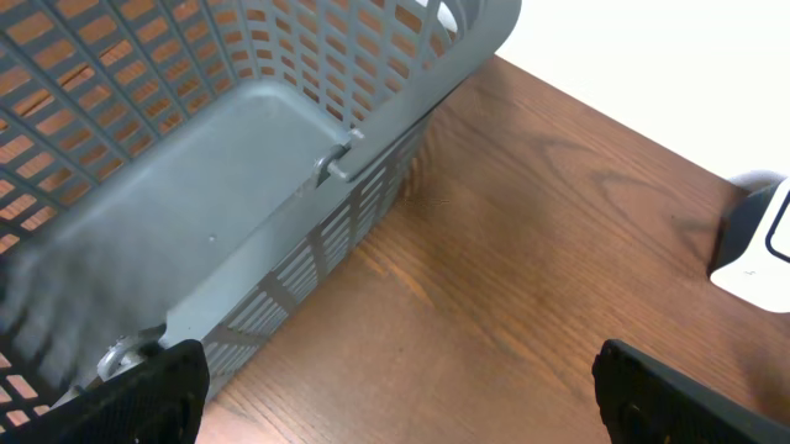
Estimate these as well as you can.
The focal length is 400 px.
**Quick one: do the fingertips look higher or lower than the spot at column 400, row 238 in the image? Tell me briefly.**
The fingertips are lower in the image.

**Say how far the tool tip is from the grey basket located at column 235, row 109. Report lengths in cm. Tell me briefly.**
Something like 44.2 cm.

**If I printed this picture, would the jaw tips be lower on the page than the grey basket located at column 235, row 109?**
Yes.

